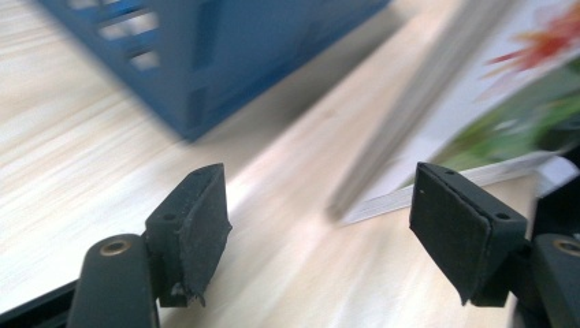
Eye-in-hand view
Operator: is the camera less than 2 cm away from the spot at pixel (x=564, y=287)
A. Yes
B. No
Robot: B.
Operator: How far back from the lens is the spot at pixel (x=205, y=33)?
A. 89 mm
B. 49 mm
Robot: A.
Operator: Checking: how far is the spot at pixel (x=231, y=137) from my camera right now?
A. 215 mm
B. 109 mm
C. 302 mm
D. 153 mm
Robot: D.
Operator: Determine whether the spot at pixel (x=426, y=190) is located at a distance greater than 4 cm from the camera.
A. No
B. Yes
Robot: B.
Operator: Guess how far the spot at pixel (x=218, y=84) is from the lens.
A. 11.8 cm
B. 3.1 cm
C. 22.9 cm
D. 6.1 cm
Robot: A.
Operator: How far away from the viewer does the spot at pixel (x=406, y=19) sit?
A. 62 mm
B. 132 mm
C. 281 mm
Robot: C.
